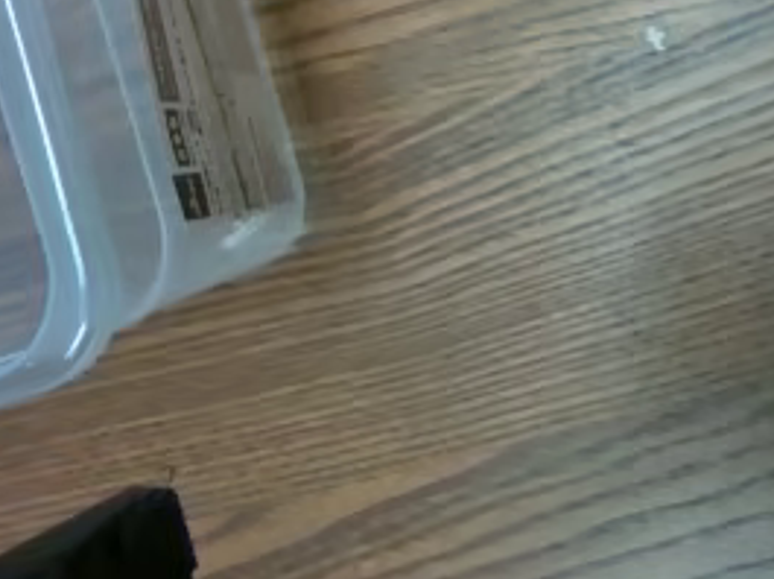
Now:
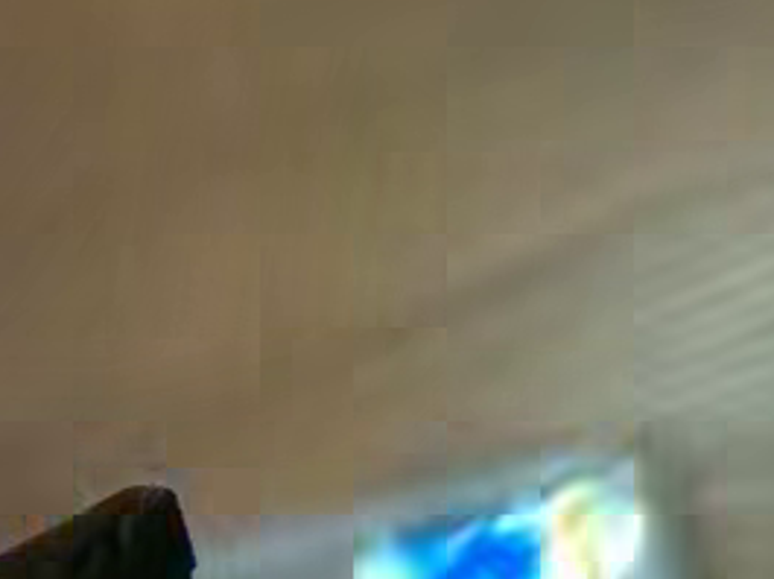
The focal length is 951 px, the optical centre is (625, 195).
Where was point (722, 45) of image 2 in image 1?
out of view
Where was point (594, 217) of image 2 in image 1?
out of view
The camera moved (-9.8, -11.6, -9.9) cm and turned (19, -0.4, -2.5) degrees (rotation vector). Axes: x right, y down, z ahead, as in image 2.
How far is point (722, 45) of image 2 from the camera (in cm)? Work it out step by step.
In image 1: out of view, so can't triangulate
Estimated depth ≈ 40.1 cm
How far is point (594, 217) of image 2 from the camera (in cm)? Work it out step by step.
In image 1: out of view, so can't triangulate
Estimated depth ≈ 39.3 cm
